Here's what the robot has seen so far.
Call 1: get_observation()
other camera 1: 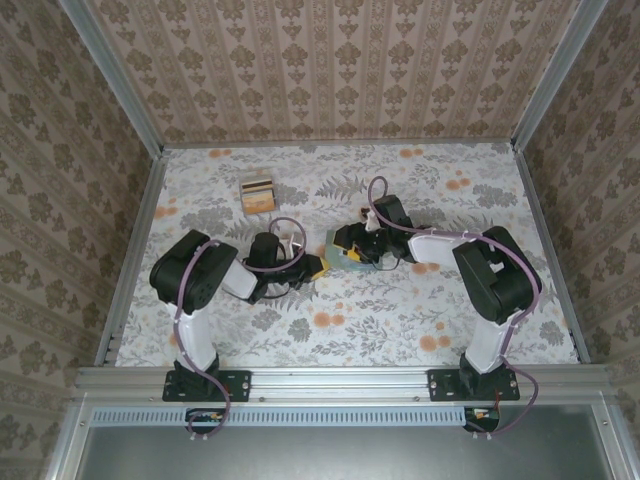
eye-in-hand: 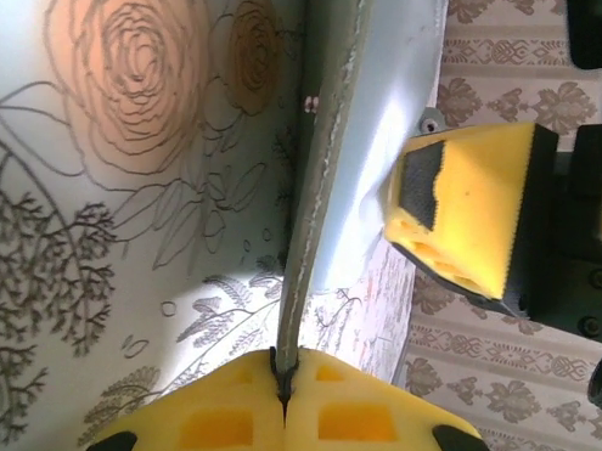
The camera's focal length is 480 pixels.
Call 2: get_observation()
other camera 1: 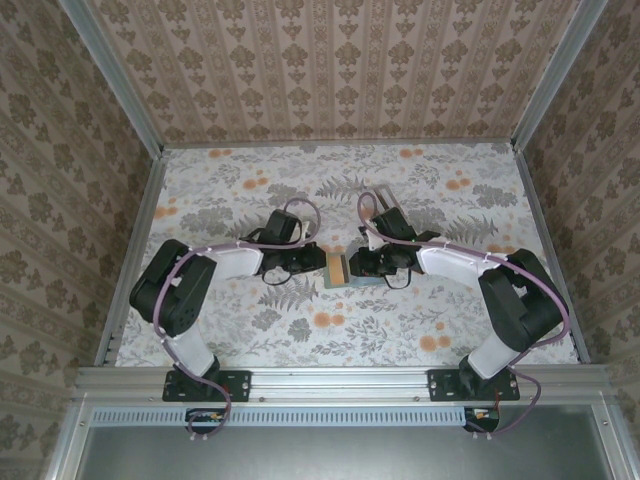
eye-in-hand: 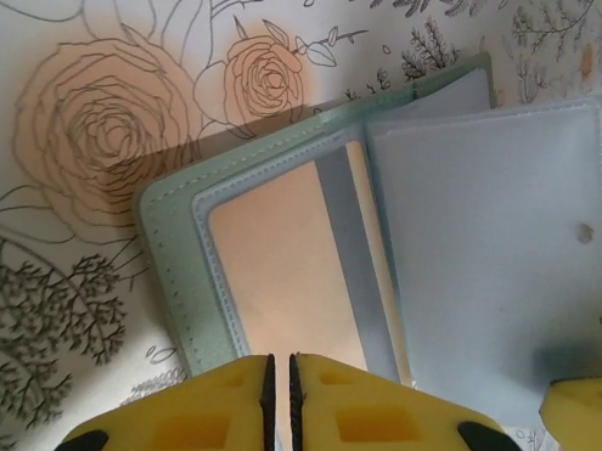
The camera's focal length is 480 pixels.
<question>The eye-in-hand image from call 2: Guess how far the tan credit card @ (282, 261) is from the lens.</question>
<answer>Around 11.9 cm.</answer>
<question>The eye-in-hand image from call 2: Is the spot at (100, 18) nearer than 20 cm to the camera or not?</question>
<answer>Yes.</answer>
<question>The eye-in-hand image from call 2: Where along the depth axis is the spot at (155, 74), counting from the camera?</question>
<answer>Around 9.8 cm.</answer>
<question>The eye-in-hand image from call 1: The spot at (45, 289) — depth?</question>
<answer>Around 6.2 cm.</answer>
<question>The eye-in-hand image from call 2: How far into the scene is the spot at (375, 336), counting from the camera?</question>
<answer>Around 14.8 cm.</answer>
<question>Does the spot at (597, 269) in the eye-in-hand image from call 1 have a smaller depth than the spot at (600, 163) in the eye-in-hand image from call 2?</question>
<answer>No.</answer>
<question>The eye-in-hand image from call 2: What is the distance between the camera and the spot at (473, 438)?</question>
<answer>Around 6.2 cm.</answer>
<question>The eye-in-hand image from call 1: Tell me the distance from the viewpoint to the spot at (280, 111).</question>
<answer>Around 13.0 cm.</answer>
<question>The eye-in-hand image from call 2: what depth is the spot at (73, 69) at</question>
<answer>Around 8.6 cm.</answer>
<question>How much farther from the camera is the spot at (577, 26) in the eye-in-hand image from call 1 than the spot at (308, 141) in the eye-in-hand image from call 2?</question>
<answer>3.6 cm.</answer>
